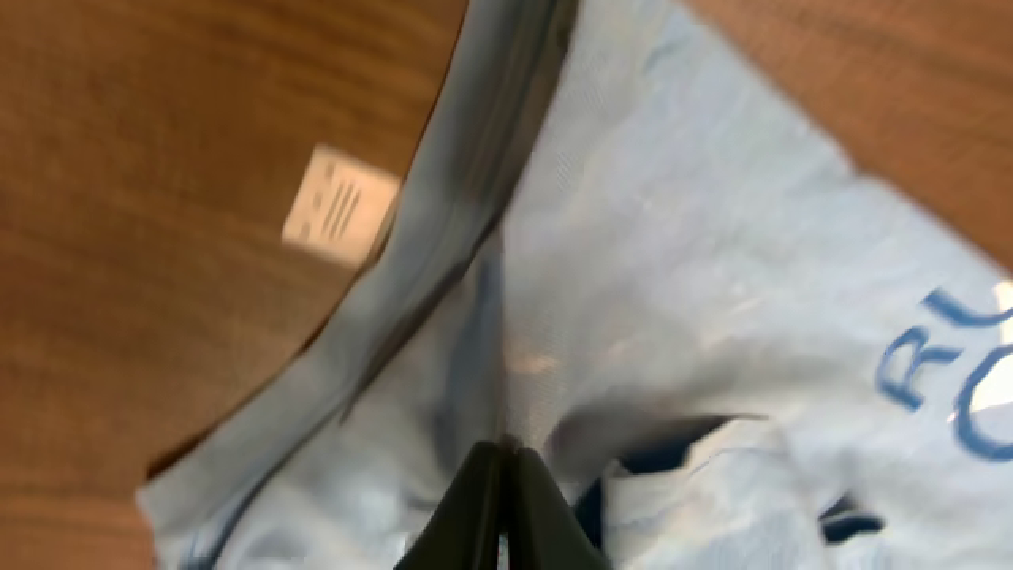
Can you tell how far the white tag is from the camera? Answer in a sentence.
It's about 13.7 centimetres away.
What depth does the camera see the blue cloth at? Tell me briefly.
Somewhere near 15.0 centimetres.
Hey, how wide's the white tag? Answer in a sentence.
It's about 2.3 centimetres across.
